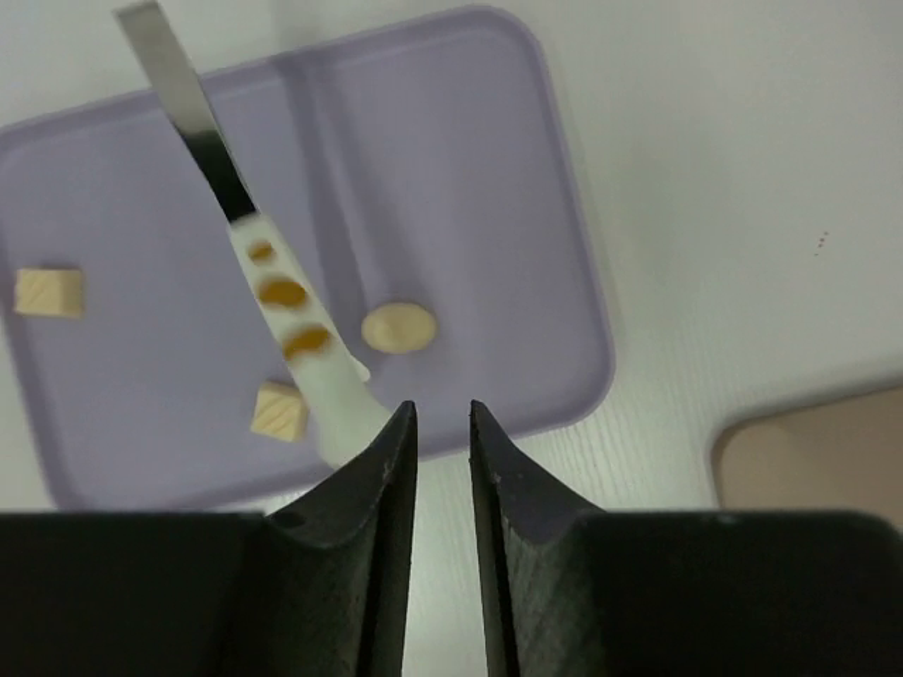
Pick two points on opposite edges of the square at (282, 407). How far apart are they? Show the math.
True span ≈ 2.7 cm
Edges: (276, 438), (287, 385)
Span in pixels = sqrt((287 - 276)^2 + (438 - 385)^2) = 54 px
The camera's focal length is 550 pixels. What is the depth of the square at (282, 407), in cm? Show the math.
Depth = focal length * true span / span in pixels = 550 * 2.7 / 54 = 27.5 cm
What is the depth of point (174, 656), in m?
0.030
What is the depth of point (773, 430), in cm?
29.3
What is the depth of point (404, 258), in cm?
29.4
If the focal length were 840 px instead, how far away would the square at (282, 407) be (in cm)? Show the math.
Depth = focal length * true span / span in pixels = 840 * 2.7 / 54 = 42.0 cm
